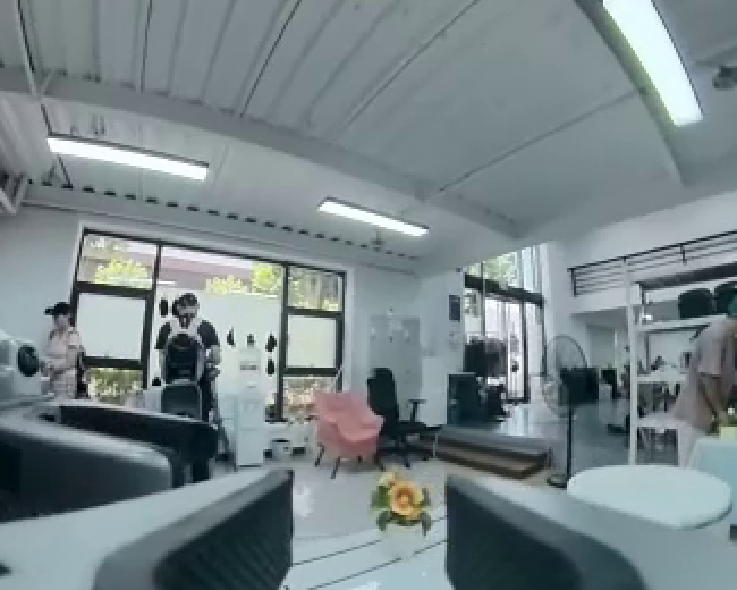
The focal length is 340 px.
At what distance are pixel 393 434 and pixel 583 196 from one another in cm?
340.8

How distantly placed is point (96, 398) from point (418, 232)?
3.972m

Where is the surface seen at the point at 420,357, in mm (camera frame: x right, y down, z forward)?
(746, 893, 4800)

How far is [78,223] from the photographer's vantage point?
123.04 inches

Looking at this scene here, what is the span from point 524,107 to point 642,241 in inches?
221.69

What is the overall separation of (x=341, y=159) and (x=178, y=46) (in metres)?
1.435

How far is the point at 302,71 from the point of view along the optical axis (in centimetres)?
187.4

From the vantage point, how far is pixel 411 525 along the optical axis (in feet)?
1.642

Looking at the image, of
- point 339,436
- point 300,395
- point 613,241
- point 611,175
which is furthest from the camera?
point 613,241

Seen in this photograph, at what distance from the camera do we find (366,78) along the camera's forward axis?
1935 mm

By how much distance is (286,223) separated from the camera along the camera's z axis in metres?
4.117

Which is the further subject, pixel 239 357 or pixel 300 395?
pixel 300 395

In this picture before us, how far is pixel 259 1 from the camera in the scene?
1383 mm

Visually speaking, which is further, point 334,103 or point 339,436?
point 339,436

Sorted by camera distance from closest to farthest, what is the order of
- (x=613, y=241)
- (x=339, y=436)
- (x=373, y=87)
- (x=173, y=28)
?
(x=173, y=28), (x=373, y=87), (x=339, y=436), (x=613, y=241)

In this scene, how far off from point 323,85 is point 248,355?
2.818 meters

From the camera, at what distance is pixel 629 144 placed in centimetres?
223.1

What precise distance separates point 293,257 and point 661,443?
4.922 m

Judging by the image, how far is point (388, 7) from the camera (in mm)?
1443

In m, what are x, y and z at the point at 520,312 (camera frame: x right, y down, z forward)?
(2.526, 0.270, 5.395)

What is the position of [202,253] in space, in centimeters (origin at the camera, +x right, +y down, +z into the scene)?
(-206.2, -53.6, 402.6)

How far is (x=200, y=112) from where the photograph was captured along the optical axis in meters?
2.093
